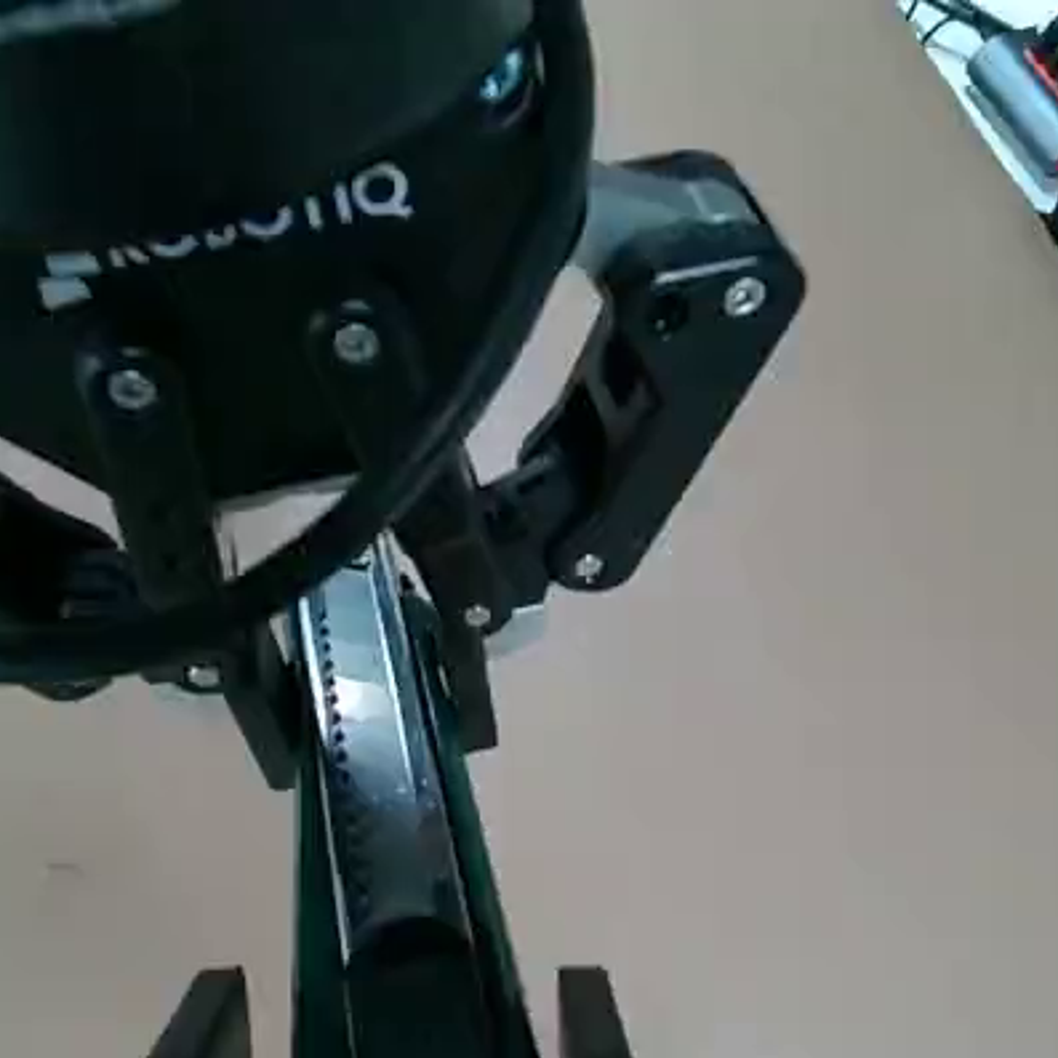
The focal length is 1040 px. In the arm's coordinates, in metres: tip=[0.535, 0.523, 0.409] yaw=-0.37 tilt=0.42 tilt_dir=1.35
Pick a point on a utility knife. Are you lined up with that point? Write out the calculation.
Utility knife: at (398, 894)
Spot straight below the gripper: (405, 1005)
Gap right in the image ≈ 0.003 m
Gap up in the image ≈ 0.015 m
Image right, in the arm's axes = (cos(yaw), sin(yaw)) = (cos(-0.37), sin(-0.37)) = (0.932, -0.362)
Image up, in the arm's axes = (-sin(yaw), cos(yaw)) = (0.362, 0.932)
Move = gap right * image right + gap up * image up = 0.003 * (0.932, -0.362) + 0.015 * (0.362, 0.932) = (0.008, 0.013) m
Target = tip + move = (0.535, 0.523) + (0.008, 0.013) = (0.543, 0.536) m
Length of the move = sqrt(0.008^2 + 0.013^2) = 0.015 m
Lined up (within 0.02 m)? 0.015 < 0.02, so yes
